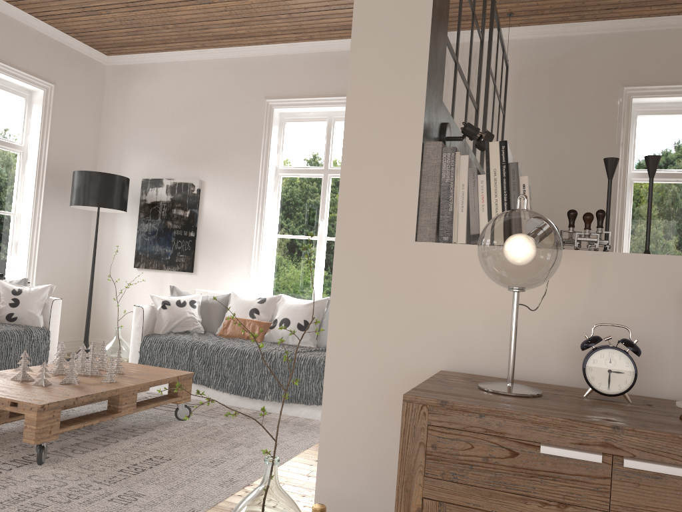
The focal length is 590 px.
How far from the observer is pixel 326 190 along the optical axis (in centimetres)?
550

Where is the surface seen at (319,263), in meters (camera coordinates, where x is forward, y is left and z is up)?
(5.48, 0.20, -0.06)

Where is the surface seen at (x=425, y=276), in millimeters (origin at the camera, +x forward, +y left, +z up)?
(1568, -225, -54)

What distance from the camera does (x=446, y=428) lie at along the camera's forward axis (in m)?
1.11

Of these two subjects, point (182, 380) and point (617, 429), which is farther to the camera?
point (182, 380)

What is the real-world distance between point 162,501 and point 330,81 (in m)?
3.98

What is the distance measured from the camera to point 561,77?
4.68 m

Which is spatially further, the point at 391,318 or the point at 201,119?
the point at 201,119

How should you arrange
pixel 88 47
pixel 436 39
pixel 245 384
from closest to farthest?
pixel 436 39 < pixel 245 384 < pixel 88 47

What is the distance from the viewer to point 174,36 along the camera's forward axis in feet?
18.1

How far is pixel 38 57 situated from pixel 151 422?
3.79 m

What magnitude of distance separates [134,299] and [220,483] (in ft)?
12.1

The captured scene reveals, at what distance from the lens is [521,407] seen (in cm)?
111

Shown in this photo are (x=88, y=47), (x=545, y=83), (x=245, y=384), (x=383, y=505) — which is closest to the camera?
(x=383, y=505)

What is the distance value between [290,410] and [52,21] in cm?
413

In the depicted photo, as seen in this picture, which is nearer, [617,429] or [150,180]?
[617,429]

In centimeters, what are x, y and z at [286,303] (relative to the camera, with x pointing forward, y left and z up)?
(465, 43, -38)

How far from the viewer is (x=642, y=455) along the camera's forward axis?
1.00 metres

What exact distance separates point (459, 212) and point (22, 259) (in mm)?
5175

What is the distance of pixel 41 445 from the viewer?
2.70m

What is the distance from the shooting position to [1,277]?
518 centimetres

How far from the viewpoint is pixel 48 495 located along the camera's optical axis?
93.7 inches

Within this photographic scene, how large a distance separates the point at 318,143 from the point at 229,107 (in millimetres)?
945
